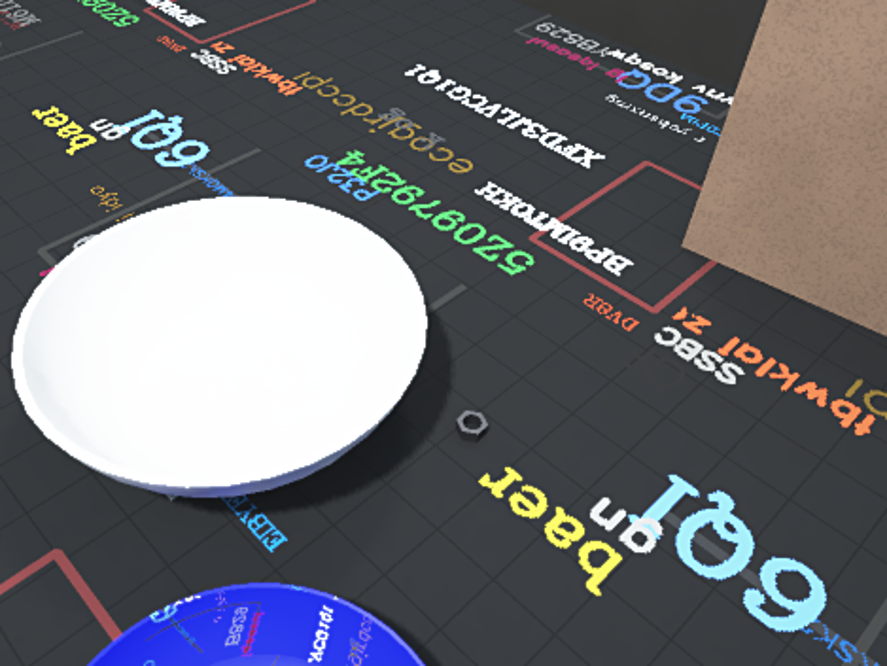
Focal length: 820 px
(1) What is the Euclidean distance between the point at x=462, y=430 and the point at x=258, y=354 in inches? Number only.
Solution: 3.3
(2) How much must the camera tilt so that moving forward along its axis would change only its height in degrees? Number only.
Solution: 45
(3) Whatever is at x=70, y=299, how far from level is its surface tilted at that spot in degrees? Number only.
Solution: 64
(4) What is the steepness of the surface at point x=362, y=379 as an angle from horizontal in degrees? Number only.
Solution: 43
